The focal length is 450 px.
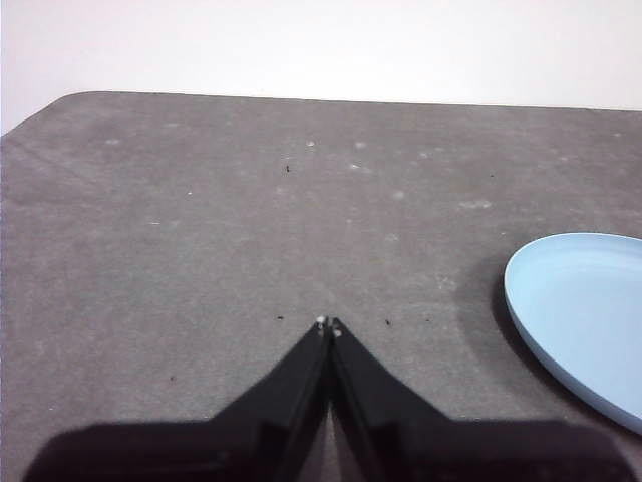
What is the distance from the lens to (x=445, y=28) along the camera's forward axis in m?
0.686

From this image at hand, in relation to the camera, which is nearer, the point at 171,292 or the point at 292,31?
the point at 171,292

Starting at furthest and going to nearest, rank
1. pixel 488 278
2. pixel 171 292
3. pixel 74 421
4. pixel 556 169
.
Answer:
pixel 556 169 → pixel 488 278 → pixel 171 292 → pixel 74 421

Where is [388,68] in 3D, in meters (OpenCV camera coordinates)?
(0.093, -0.270, 0.712)

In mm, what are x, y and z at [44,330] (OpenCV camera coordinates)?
(-174, 55, 281)

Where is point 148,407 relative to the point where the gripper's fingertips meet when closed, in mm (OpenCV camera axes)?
(-94, 60, 108)

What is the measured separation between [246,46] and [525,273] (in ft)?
1.764

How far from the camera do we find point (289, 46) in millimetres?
686

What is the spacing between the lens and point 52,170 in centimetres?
46.4

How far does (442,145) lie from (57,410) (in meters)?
0.505

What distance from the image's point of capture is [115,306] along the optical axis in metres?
0.302

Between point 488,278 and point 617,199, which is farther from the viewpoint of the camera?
point 617,199

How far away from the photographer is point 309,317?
0.304 meters

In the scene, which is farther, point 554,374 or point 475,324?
point 475,324

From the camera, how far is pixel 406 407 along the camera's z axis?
0.270ft

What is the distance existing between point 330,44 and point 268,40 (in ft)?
0.304

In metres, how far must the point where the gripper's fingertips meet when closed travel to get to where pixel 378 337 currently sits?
0.167

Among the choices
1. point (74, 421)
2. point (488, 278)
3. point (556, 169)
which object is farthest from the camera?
point (556, 169)

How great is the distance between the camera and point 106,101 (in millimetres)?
658

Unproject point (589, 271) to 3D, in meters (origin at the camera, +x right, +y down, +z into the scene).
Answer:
(0.204, 0.023, 0.359)

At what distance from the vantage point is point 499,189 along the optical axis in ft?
1.613

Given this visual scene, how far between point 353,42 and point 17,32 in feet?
1.592

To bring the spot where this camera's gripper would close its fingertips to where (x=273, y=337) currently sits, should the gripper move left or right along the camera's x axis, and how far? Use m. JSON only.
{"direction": "left", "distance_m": 0.035}

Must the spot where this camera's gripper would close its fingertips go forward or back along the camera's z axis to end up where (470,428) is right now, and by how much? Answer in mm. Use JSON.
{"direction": "back", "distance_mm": 76}

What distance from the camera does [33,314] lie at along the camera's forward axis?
291 millimetres

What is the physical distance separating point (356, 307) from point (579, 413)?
0.471 feet

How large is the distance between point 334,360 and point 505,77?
2.440 ft
